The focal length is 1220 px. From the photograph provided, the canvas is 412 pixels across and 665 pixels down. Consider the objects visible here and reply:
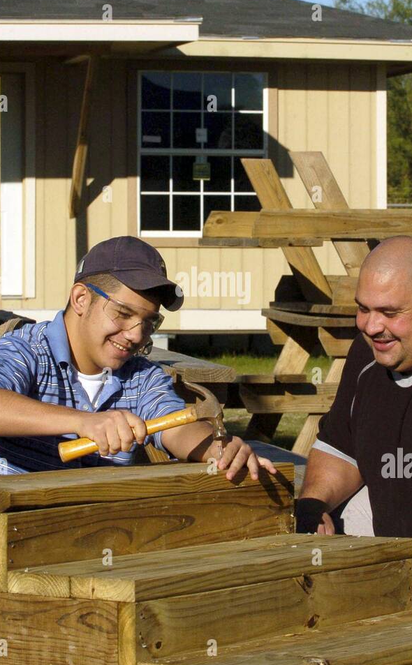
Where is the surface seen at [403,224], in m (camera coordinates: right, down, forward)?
(1.30, -0.71, 7.98)

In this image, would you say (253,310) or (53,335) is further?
(253,310)

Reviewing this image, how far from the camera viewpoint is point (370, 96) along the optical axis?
14862 millimetres

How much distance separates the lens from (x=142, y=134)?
1459cm

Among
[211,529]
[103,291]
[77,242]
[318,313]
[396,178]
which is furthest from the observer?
[396,178]

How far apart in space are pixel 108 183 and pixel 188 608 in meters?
12.1

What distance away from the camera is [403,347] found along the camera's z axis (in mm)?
3989

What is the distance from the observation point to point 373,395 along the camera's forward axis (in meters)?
4.21

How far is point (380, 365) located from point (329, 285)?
4.63 meters

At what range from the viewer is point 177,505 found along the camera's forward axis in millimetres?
3066

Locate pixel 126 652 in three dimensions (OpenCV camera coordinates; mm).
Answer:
(-158, 638, 2436)

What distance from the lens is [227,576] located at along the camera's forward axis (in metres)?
2.64

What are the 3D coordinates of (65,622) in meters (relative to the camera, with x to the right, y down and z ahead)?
(-0.29, 0.60, 2.52)

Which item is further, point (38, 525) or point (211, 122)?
point (211, 122)

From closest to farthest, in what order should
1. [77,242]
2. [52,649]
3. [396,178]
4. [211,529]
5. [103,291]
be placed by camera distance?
[52,649] → [211,529] → [103,291] → [77,242] → [396,178]

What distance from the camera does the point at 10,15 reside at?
12.4 meters

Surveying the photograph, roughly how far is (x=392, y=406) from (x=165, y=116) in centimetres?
1093

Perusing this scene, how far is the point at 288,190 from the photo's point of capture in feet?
48.1

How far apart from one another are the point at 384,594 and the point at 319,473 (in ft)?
4.21

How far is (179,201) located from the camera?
14727 mm

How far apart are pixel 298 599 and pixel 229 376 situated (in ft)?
12.1

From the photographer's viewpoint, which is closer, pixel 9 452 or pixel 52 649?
pixel 52 649

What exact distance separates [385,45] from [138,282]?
11.5 m
